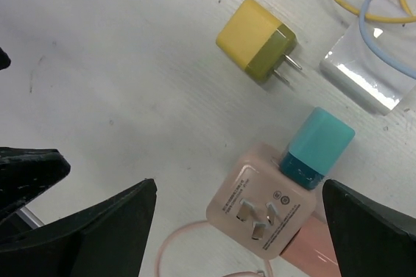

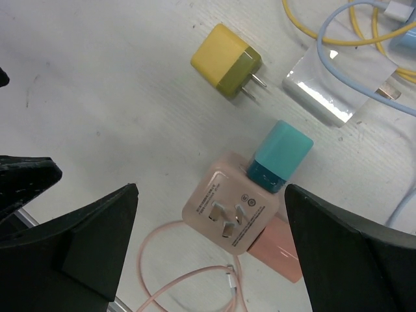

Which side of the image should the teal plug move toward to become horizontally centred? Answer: Left.
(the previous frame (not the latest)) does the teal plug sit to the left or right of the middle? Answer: Right.
